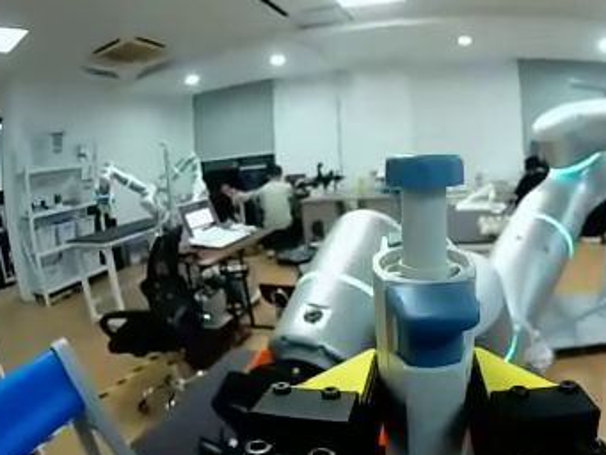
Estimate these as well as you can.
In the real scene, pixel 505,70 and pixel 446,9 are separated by 1.85 m, point to point.
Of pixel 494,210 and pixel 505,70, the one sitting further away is pixel 505,70.
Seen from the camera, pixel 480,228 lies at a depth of 1.83 m.
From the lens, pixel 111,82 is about 4.43 m away.
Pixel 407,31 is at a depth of 3.53 m.
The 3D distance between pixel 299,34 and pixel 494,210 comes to 2.78 m.
